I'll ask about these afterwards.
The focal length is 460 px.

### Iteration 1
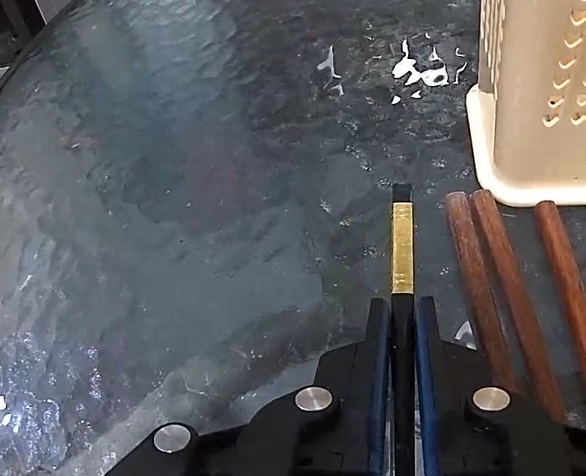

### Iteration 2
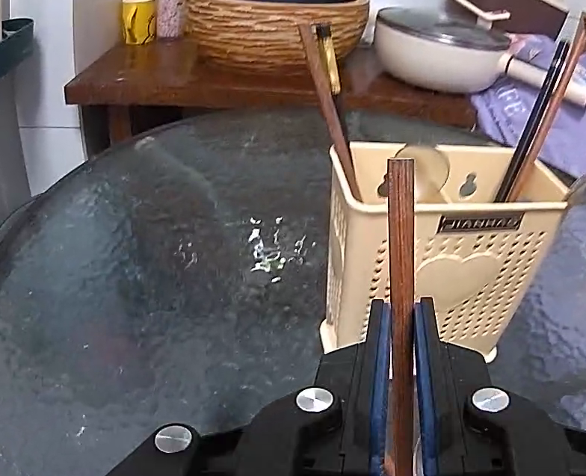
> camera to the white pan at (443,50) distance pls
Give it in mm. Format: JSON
{"answer_mm": 741}
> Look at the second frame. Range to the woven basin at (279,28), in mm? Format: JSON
{"answer_mm": 741}
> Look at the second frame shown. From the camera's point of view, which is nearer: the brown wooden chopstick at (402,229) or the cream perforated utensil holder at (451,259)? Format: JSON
{"answer": "brown wooden chopstick"}
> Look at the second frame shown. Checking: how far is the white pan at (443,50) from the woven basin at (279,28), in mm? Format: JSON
{"answer_mm": 299}
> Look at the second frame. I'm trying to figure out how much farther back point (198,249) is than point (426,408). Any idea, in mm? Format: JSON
{"answer_mm": 357}
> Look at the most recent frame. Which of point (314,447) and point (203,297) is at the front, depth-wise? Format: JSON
{"answer": "point (314,447)"}
